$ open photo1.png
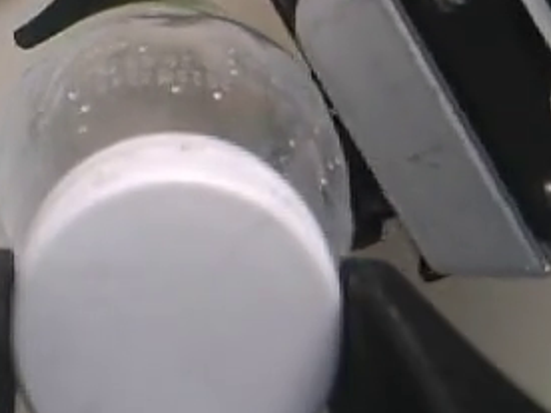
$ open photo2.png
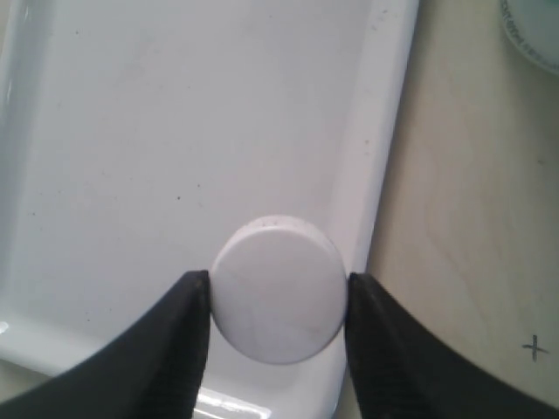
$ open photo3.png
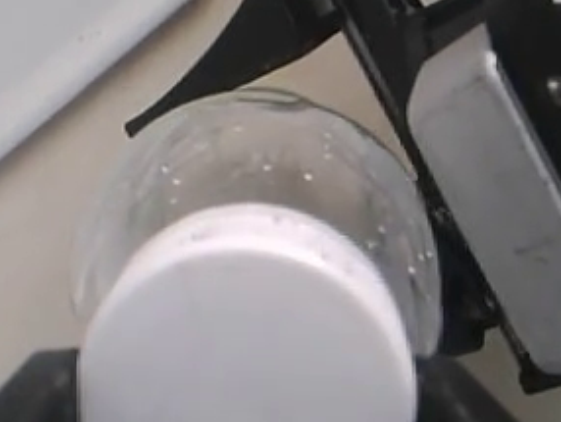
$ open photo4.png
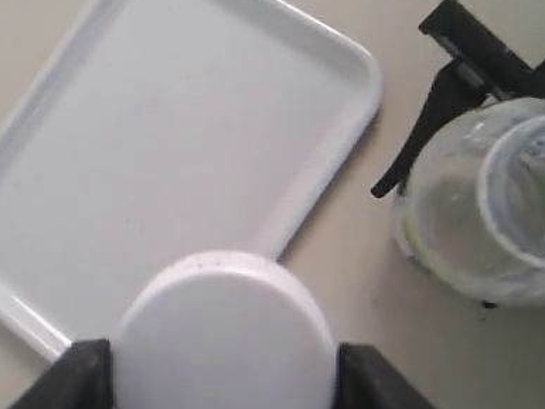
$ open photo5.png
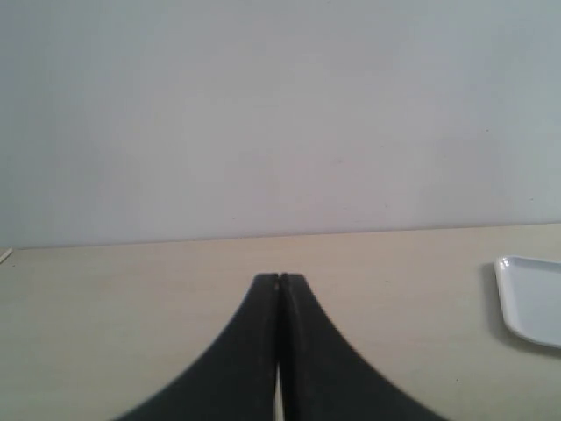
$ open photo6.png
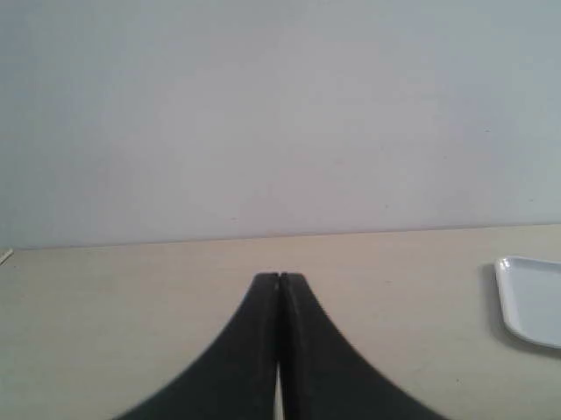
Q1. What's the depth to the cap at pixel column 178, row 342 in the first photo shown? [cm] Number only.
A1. 10.2

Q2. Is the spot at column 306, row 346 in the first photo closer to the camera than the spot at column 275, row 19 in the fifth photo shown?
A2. Yep

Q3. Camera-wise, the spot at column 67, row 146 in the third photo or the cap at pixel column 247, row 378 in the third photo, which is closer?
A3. cap at pixel column 247, row 378 in the third photo

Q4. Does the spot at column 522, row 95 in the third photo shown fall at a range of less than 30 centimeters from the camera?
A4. Yep

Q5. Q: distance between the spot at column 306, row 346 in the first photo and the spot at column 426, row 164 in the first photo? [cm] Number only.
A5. 8.9

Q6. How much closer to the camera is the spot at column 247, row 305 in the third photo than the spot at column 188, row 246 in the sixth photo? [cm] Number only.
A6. 56.6

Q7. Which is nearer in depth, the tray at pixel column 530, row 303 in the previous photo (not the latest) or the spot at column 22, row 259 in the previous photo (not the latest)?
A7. tray at pixel column 530, row 303 in the previous photo (not the latest)

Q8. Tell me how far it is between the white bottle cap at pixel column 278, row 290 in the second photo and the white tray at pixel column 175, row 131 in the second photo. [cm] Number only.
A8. 12.0

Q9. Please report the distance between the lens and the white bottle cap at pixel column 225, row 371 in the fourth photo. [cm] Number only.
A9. 10.8

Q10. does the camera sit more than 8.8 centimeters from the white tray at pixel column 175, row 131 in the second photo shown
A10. Yep

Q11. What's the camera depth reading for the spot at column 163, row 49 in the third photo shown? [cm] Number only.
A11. 34.3

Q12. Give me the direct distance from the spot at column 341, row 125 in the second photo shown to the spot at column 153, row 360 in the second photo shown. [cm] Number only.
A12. 13.5

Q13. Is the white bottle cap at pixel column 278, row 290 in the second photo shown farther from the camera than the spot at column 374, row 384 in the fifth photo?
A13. Yep

